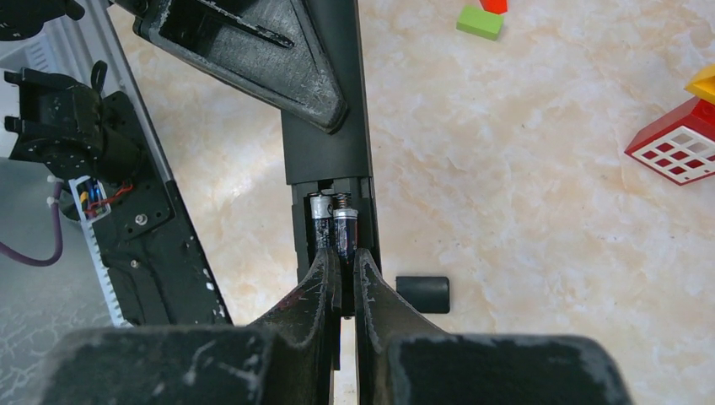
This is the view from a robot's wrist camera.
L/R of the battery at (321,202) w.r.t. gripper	left
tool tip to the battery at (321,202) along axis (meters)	0.019
